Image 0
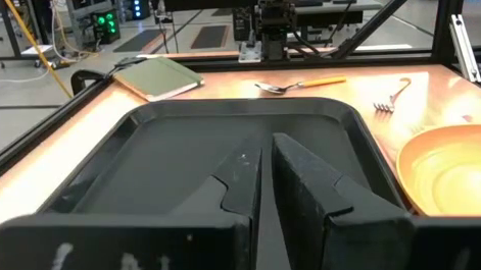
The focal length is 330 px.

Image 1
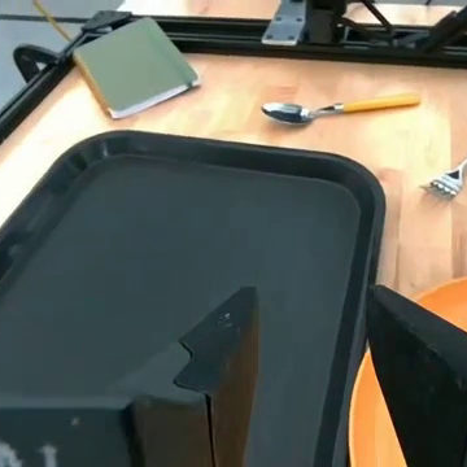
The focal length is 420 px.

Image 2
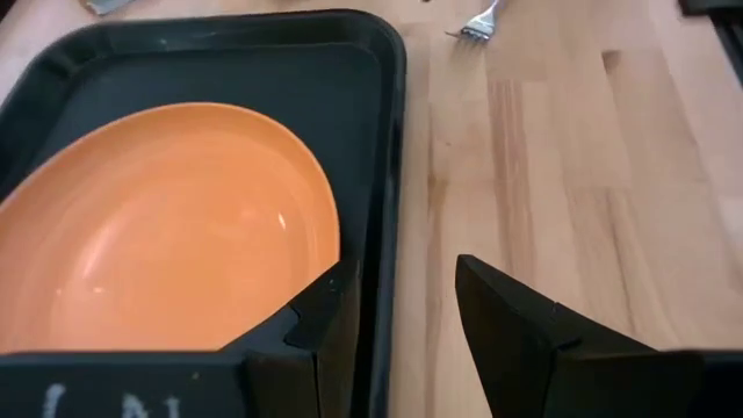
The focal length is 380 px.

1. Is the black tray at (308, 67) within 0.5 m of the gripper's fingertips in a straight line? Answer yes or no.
Yes
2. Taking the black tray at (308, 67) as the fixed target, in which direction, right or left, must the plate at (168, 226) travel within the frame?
right
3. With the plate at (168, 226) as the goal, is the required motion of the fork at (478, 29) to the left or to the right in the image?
left
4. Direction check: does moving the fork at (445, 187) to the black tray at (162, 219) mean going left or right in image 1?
left
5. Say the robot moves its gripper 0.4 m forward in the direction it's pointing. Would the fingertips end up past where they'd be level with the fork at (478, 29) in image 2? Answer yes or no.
Yes
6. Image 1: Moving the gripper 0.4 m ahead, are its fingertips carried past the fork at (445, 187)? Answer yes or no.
Yes
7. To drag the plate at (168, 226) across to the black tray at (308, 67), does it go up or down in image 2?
up
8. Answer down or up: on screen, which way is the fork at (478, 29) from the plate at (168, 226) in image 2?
up
